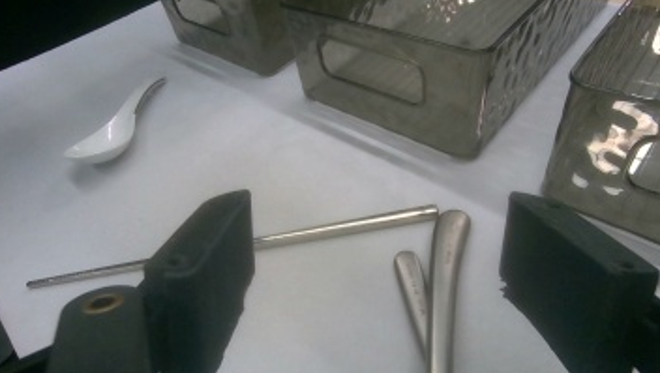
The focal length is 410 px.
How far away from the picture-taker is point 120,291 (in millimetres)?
68

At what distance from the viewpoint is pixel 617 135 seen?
0.574ft

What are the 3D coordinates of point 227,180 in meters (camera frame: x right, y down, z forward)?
(-0.069, -0.004, 0.278)

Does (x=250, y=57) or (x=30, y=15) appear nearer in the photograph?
(x=250, y=57)

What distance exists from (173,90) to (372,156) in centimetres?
20.7

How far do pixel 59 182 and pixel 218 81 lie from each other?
15.1cm

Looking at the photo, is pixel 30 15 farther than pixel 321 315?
Yes

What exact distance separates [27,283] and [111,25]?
0.37 m

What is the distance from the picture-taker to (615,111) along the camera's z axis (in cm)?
16.8

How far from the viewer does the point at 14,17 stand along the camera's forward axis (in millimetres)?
550

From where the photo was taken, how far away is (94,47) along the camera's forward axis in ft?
1.51

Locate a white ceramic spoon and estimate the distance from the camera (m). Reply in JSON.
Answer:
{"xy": [113, 135], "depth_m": 0.327}

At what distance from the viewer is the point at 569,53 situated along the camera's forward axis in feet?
1.04

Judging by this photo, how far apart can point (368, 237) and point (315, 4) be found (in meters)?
0.18

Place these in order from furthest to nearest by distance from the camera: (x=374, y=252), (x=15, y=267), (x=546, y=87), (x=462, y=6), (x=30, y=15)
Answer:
1. (x=30, y=15)
2. (x=462, y=6)
3. (x=546, y=87)
4. (x=15, y=267)
5. (x=374, y=252)

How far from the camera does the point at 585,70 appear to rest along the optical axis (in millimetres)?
190

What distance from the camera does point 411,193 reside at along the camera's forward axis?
0.24 metres

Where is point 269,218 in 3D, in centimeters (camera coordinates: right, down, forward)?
(-3.7, 1.9, 24.9)
